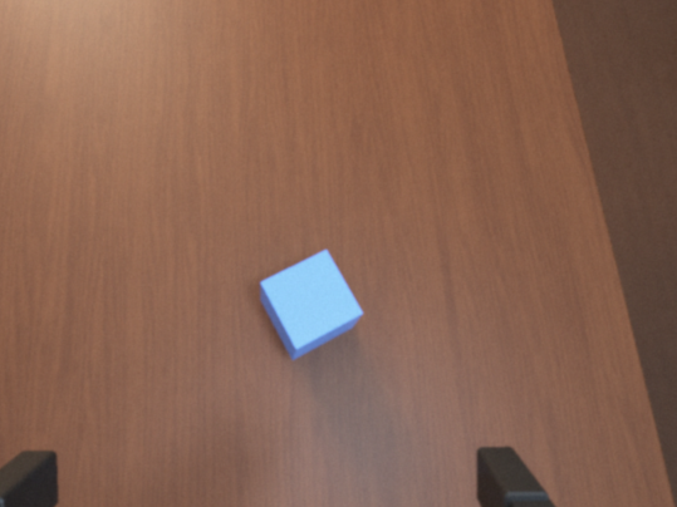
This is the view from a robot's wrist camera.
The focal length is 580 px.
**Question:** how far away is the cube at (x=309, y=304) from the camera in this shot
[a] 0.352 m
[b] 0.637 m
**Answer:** a

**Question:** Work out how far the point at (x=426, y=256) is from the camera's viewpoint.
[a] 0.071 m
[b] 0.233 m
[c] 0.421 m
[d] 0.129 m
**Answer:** c

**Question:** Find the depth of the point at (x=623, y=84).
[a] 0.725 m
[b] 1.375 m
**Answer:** b

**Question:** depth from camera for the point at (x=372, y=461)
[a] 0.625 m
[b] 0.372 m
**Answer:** b

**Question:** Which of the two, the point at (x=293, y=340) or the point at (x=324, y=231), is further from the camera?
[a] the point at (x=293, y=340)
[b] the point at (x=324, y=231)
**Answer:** b

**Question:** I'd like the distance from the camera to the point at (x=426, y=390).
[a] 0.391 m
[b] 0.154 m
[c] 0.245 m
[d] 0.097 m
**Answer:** a

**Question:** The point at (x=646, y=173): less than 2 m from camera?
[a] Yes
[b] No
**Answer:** a

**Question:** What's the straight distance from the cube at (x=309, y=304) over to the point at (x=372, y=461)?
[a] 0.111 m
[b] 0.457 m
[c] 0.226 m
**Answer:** a

